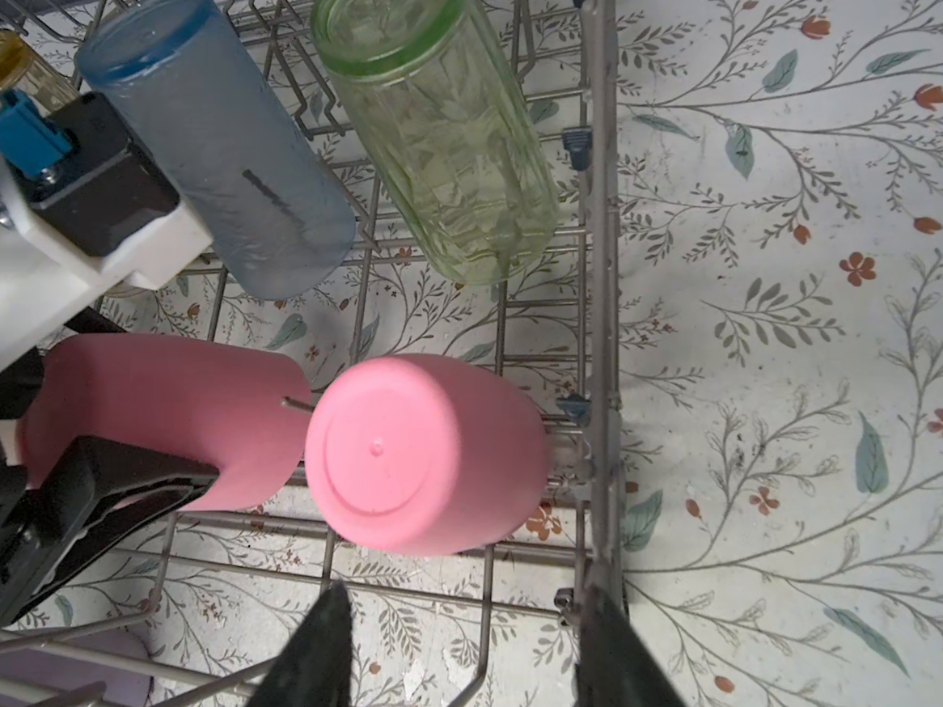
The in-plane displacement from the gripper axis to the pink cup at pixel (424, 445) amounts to 15 mm left and 24 mm down.
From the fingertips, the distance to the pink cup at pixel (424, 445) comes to 78 mm.
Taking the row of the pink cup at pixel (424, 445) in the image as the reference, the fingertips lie below it.
